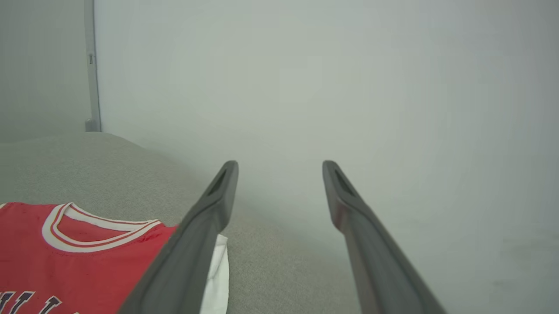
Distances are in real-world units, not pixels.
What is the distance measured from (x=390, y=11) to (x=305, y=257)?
1.664 feet

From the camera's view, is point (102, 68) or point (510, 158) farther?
point (102, 68)

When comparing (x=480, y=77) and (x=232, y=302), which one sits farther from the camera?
(x=480, y=77)

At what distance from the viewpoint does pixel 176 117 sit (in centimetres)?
73.7

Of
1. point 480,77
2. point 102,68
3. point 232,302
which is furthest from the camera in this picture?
point 102,68

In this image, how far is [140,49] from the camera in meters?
0.736

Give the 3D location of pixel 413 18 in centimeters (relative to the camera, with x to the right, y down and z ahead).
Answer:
(25.9, -26.2, 39.7)

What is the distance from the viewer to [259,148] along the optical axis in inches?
24.29

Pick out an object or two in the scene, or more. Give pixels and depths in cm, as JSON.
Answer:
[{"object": "garment", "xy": [79, 257], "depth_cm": 27.0}]

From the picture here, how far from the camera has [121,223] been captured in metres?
0.340

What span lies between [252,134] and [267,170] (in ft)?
0.369

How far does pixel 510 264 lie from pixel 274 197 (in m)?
0.557

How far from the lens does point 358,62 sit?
0.456m

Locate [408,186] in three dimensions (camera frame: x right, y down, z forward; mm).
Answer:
(289, 70, 470)

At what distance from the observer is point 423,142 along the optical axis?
43.8cm

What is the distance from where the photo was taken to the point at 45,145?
0.485m

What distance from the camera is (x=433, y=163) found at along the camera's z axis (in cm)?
43.9

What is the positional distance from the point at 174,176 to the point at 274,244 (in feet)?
0.965
